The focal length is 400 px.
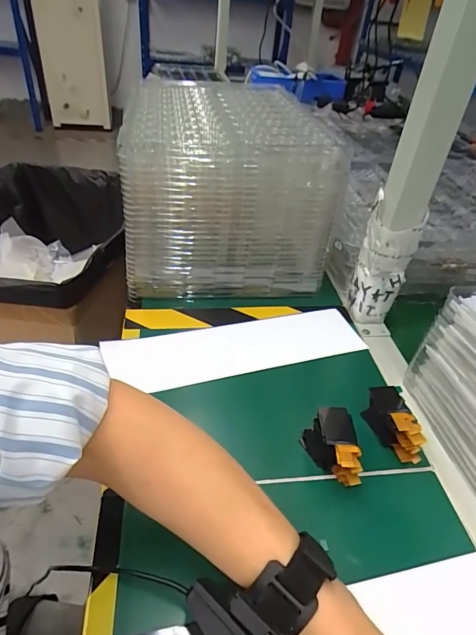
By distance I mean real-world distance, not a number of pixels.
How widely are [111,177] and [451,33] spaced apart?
1.052m

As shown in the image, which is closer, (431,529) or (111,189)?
(431,529)

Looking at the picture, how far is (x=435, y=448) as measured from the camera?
1.344 ft

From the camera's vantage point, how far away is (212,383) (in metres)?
0.442

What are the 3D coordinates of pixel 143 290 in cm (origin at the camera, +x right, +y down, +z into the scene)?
(-12.6, -3.6, 53.8)

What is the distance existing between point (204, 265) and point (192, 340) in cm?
9.9

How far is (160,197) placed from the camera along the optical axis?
46.6 cm

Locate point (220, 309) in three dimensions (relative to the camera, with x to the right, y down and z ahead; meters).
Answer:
(-0.024, -0.010, 0.547)

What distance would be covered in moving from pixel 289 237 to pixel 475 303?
8.98 inches

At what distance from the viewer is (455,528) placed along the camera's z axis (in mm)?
341

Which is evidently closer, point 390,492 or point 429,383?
point 390,492

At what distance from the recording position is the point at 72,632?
1.300ft

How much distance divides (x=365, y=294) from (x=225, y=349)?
19.2 cm

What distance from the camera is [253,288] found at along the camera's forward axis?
557mm

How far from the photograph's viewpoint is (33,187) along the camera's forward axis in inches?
50.77

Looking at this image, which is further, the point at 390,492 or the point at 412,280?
the point at 412,280

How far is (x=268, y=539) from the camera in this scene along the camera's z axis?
0.241 meters

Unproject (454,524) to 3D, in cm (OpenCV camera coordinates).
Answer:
(18.4, 17.6, 34.4)

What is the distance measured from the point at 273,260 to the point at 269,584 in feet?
1.255

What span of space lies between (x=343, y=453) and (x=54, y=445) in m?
0.228

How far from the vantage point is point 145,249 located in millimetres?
499

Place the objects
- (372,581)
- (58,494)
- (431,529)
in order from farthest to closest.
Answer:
1. (58,494)
2. (431,529)
3. (372,581)

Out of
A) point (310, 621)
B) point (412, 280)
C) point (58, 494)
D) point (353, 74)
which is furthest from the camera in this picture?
point (353, 74)
